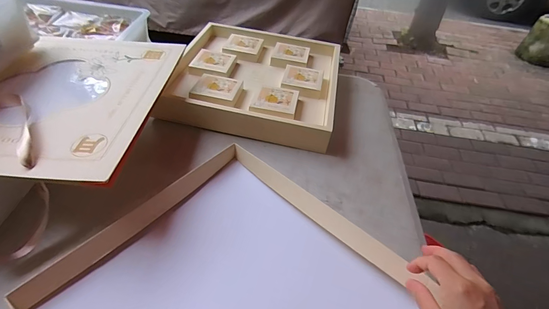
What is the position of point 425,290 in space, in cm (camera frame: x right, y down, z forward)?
(16.0, 14.4, 33.4)

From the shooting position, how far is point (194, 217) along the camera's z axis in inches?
18.38

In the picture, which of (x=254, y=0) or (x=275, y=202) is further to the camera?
(x=254, y=0)

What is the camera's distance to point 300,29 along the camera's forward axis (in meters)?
2.193

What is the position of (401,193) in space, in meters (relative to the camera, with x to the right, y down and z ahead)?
(0.216, 0.067, 0.536)

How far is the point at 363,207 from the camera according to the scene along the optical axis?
1.678 ft

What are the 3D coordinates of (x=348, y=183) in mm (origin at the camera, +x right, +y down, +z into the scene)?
(128, 50, 543)

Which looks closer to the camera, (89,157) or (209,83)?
(89,157)

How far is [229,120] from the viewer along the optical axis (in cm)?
59.3

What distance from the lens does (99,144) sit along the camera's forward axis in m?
0.410

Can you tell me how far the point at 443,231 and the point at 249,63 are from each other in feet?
4.016

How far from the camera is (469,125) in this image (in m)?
2.084

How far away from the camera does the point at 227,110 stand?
22.93 inches

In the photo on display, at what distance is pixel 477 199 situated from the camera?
5.262ft

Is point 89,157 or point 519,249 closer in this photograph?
point 89,157

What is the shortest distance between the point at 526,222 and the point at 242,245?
5.566 ft

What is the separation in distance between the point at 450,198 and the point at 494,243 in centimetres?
25.9

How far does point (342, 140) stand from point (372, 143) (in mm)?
57

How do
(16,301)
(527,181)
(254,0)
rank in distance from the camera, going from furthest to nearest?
(254,0), (527,181), (16,301)

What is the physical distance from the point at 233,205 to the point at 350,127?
11.99 inches

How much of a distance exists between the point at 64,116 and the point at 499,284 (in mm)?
1524

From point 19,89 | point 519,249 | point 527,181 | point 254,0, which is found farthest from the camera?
point 254,0

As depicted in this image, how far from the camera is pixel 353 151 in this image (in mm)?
601
